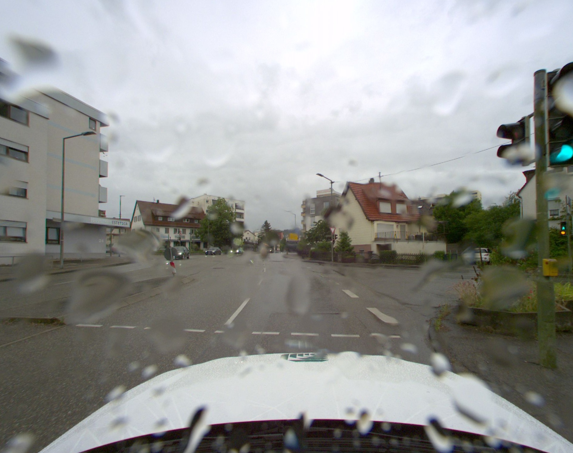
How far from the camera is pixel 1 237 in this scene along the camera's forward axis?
21560 mm

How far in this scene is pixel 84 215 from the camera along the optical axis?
27.8 m

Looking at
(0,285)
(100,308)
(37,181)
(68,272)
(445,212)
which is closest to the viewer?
(100,308)

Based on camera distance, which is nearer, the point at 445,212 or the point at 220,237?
the point at 445,212

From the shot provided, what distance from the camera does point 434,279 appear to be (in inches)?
499

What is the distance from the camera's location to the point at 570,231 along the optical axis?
1669 cm

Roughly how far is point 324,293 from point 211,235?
2538 inches

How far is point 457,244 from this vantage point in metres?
36.7

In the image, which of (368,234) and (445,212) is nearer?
(368,234)

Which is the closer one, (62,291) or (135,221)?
(62,291)

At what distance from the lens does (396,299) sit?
8295mm

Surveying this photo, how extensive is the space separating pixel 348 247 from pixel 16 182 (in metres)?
27.8

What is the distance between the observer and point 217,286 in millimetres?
10773

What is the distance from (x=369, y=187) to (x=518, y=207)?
1470 cm

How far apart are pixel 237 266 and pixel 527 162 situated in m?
19.2

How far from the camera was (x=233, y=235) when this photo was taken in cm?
7709

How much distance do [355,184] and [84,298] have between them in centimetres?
3013

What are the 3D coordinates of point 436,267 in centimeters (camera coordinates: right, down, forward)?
(1115, 298, 2072)

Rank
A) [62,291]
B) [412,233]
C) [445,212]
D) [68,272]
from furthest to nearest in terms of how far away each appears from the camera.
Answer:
[445,212]
[412,233]
[68,272]
[62,291]

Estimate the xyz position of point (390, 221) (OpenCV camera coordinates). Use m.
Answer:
(11.44, -0.54, 31.04)

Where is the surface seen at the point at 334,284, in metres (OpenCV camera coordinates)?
(1.97, 2.33, 11.54)

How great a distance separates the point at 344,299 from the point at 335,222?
2890cm

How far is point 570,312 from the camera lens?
16.5 feet
